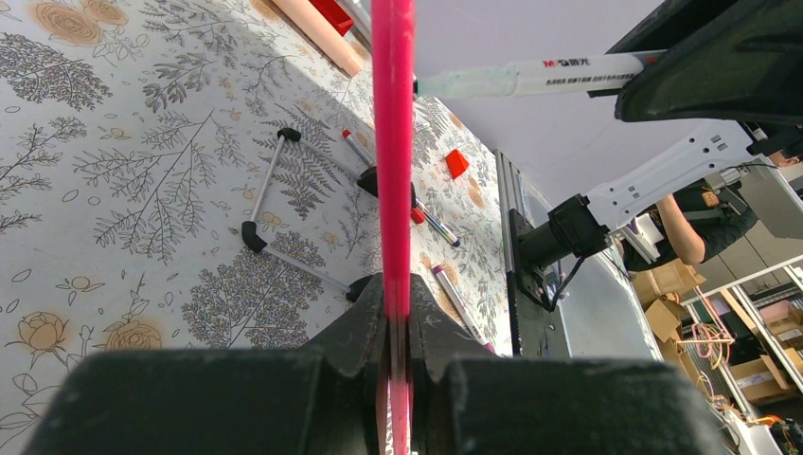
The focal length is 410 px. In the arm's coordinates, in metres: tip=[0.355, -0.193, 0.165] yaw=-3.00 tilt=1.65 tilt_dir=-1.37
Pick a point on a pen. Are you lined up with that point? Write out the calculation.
Pen: pixel (438, 272)
Where the gripper would land if lowered straight down: (223, 411)
Error right in the picture ≈ 0.188 m
Error up in the picture ≈ 0.206 m
Picture right, in the arm's axes = (cos(yaw), sin(yaw)) = (cos(-3.00), sin(-3.00)) = (-0.990, -0.141)
Picture up, in the arm's axes = (-sin(yaw), cos(yaw)) = (0.141, -0.990)
Move = error right × picture right + error up × picture up = 0.188 × (-0.990, -0.141) + 0.206 × (0.141, -0.990) = (-0.157, -0.230) m
New position = tip + move = (0.355, -0.193) + (-0.157, -0.230) = (0.198, -0.423) m
Distance to move = √((-0.157)² + (-0.230)²) = 0.278 m
Lined up (within 0.02 m)? 0.278 ≥ 0.02, so no
